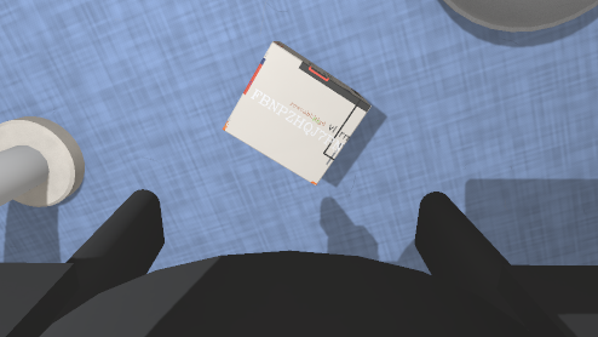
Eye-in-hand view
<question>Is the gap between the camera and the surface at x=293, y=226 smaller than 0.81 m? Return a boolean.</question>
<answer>true</answer>
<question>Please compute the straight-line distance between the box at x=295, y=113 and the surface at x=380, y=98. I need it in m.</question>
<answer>I'd say 0.106 m.</answer>
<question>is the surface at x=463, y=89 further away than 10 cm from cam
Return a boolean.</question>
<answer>true</answer>
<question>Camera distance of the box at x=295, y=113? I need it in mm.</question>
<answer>It's roughly 285 mm from the lens.</answer>
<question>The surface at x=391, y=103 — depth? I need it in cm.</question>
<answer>It's 35.3 cm away.</answer>
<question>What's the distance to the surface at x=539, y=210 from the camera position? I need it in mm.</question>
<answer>It's 384 mm away.</answer>
